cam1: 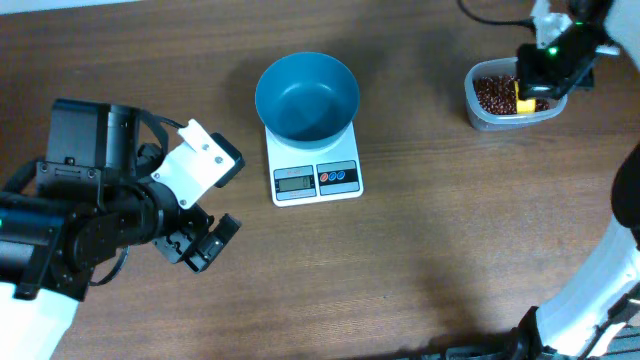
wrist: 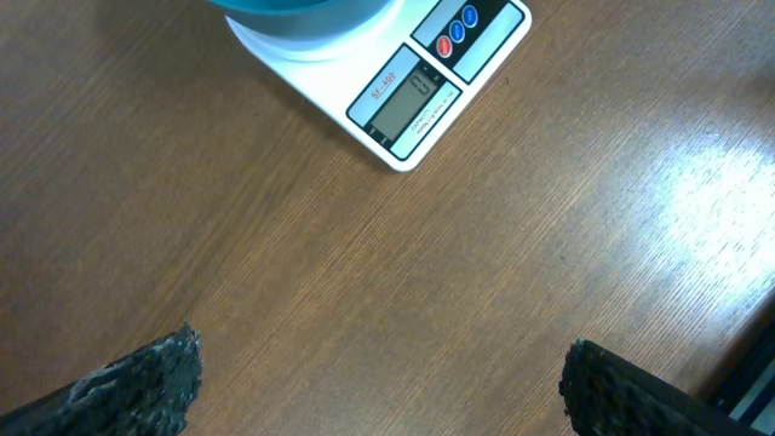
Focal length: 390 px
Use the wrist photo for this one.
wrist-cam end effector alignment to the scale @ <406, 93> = 1.3 centimetres to the right, 2.8 centimetres up
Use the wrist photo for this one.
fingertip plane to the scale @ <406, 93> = 22.3 centimetres
